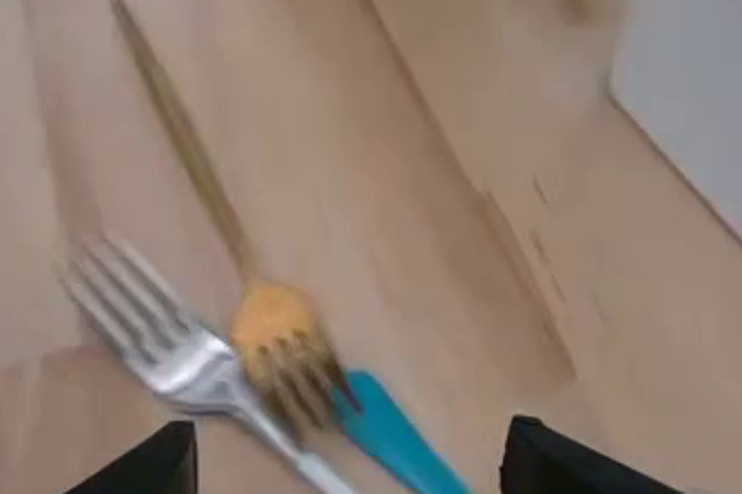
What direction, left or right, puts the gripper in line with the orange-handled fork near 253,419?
Left.
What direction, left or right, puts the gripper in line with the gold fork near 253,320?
Left.
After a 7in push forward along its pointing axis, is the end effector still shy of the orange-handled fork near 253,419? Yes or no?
No.
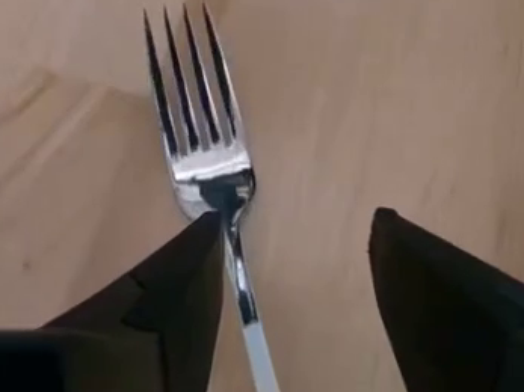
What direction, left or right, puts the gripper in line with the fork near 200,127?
Left.
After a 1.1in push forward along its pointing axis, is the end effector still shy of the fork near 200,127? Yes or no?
Yes.
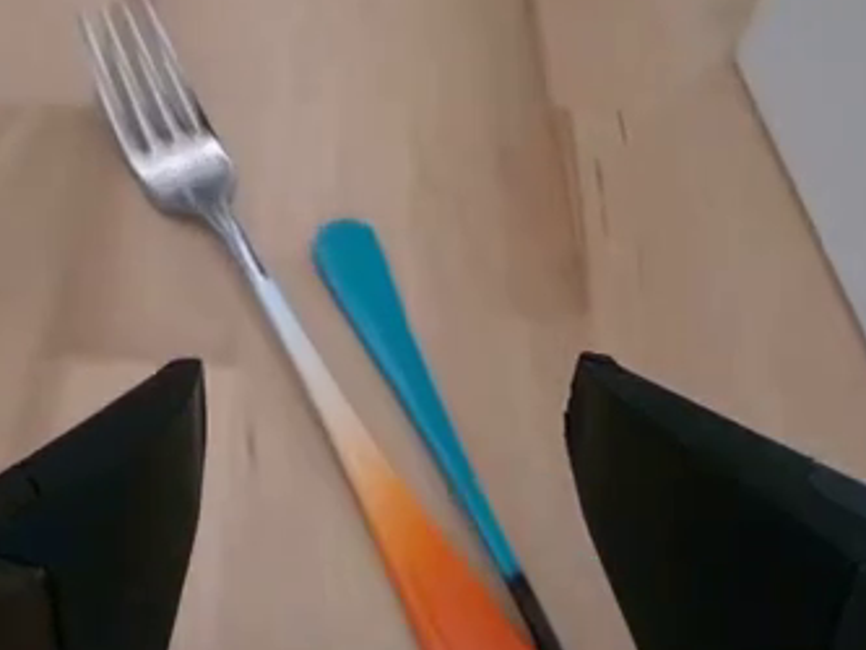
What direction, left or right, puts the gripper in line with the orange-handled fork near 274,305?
Left.
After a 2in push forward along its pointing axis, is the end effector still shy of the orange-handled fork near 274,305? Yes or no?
Yes.
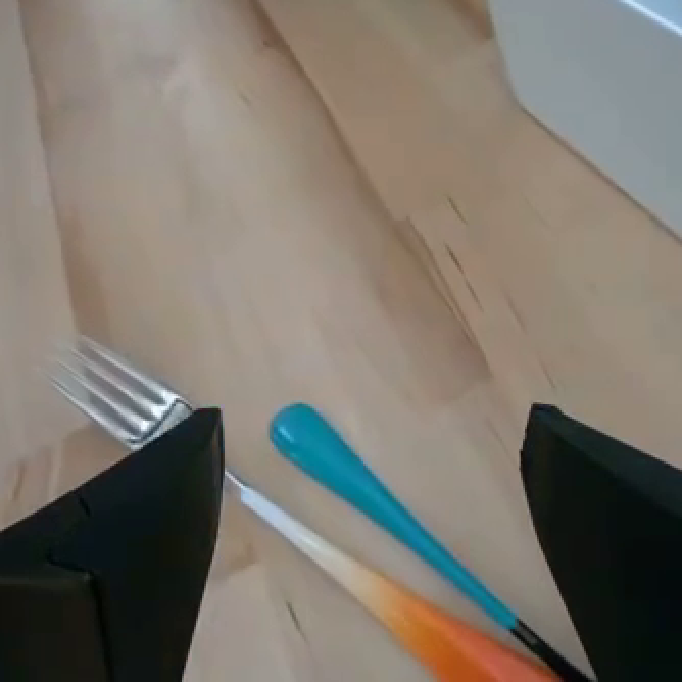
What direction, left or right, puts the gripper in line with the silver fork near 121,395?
Left.
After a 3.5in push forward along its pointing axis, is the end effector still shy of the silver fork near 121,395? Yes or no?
Yes.
